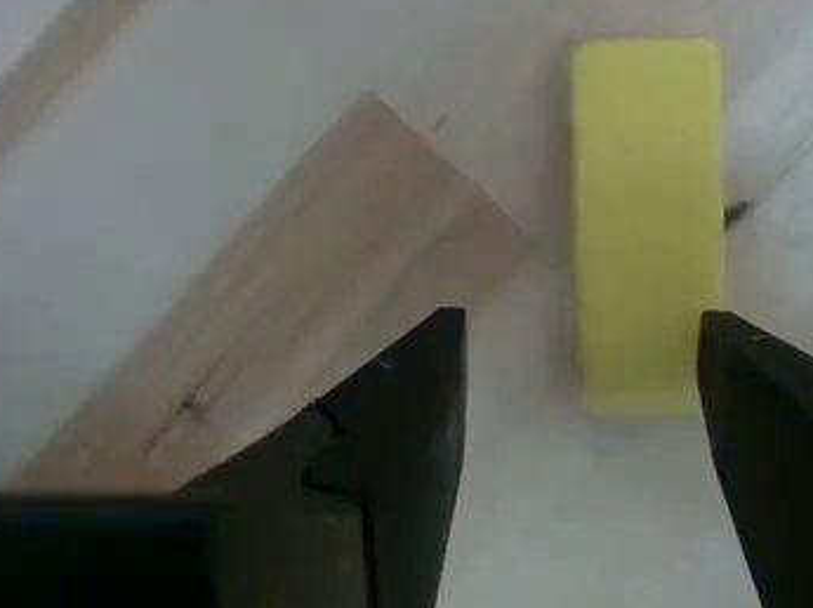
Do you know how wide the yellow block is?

21 mm

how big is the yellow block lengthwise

55 mm

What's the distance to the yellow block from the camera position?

110 mm

